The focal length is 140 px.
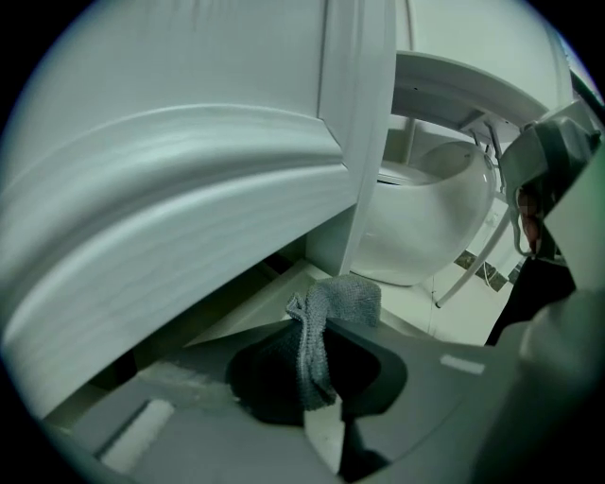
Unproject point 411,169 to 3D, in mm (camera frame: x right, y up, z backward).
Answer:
(348, 245, -372)

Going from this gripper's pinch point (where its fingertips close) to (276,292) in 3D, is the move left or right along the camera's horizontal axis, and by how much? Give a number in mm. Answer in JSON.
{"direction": "left", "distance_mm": 36}

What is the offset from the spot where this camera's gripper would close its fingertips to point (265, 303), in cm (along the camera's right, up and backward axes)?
(-4.5, -0.2, -1.5)

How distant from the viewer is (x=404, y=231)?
0.39 m

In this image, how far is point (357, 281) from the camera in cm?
11.2

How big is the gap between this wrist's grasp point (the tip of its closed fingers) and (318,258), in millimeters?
64

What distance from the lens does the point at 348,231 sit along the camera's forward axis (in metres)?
0.12

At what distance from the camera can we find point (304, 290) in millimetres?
154

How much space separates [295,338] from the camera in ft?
0.25

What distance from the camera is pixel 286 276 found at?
0.491 feet

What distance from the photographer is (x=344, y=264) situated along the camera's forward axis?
0.497 feet

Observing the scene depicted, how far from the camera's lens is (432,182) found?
299 millimetres

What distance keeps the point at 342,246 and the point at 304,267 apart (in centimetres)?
5.1

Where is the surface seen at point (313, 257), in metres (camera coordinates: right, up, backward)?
(0.009, -0.016, -0.166)

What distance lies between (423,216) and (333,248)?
37.8 centimetres

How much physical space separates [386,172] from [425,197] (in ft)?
0.43

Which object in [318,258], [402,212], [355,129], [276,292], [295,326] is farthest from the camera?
[402,212]

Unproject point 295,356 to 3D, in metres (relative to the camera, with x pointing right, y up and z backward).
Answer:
(-0.006, -0.070, -0.075)

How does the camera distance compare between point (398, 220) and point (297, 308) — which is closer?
point (297, 308)

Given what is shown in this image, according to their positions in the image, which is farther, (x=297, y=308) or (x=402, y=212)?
(x=402, y=212)

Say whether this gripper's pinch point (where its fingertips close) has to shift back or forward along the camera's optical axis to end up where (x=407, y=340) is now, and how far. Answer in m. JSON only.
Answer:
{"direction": "back", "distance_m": 0.054}

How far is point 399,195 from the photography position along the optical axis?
1.112ft

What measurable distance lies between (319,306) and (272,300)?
5.3cm

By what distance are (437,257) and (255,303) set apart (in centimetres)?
57.7

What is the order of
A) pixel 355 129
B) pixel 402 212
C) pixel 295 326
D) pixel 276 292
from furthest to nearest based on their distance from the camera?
pixel 402 212 > pixel 276 292 > pixel 295 326 > pixel 355 129

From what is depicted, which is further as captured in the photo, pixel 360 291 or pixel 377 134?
pixel 360 291

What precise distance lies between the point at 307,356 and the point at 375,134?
0.15 m
